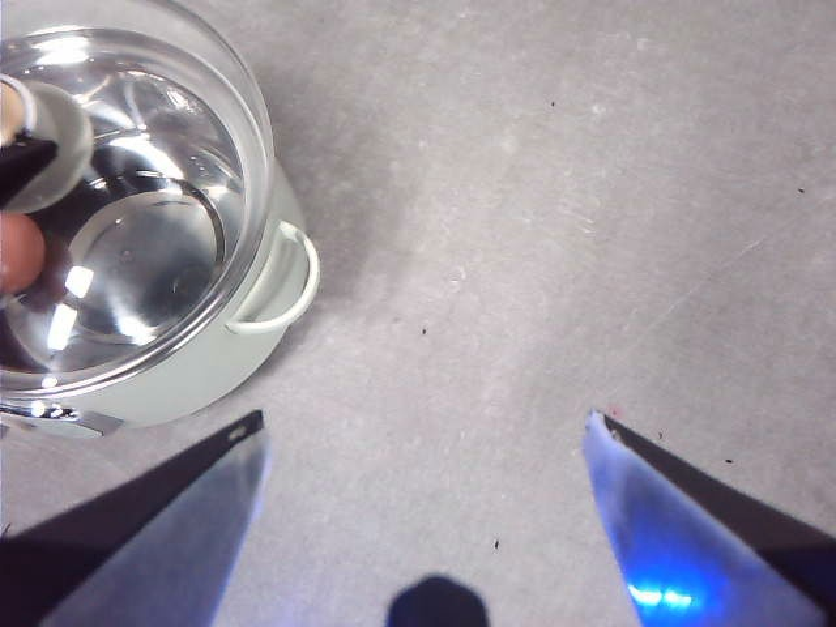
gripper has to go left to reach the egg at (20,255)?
Yes.

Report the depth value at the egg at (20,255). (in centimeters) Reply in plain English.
The depth is 39.3 cm.

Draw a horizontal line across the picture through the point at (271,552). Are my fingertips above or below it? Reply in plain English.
In the picture, the fingertips are above the point at (271,552).

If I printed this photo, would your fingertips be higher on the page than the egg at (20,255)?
No.

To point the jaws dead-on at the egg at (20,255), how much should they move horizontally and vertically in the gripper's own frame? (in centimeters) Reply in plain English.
Go 27.1 cm left and 3.5 cm down.

